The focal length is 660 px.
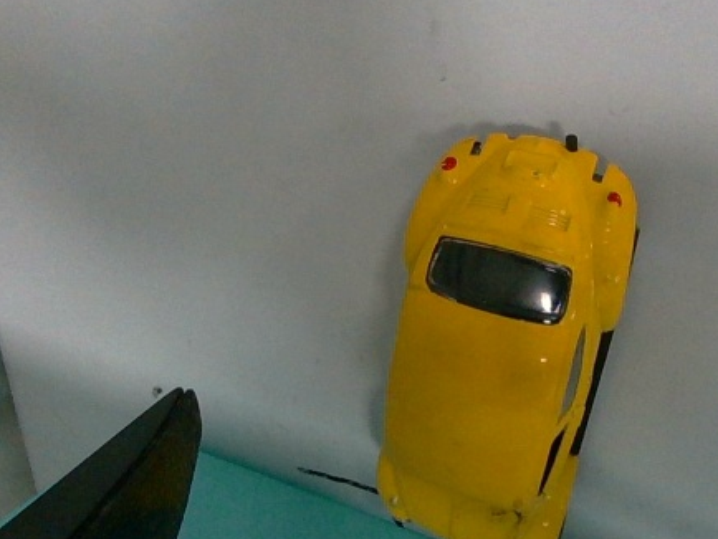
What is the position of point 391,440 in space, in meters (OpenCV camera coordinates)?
(0.007, 0.036, 0.139)

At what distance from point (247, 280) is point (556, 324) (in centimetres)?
9.7

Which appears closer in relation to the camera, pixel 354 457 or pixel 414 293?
pixel 414 293

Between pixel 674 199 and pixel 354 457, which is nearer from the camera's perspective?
pixel 674 199

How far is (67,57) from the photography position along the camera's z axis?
0.18 metres

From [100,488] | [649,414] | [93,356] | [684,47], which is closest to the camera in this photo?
[100,488]

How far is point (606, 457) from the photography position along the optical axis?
0.518 feet

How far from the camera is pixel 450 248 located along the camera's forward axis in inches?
4.81

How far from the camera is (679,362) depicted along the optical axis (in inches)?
5.56

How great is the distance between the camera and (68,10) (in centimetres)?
17.5

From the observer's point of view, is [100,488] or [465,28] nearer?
[100,488]

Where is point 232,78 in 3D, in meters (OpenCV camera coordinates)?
(-0.031, -0.047, 0.162)

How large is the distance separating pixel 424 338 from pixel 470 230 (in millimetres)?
22

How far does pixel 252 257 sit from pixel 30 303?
0.325 feet

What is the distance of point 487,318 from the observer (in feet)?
0.39

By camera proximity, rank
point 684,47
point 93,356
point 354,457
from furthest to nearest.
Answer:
point 93,356 → point 354,457 → point 684,47

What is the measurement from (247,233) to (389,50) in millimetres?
64

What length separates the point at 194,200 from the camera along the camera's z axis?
182mm

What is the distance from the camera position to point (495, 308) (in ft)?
0.38

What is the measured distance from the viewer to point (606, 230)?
11.8cm

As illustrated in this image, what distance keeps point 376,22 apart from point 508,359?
7.7 centimetres

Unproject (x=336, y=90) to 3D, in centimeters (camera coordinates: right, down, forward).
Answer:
(-0.5, -4.1, 15.1)

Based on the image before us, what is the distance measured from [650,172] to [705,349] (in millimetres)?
41
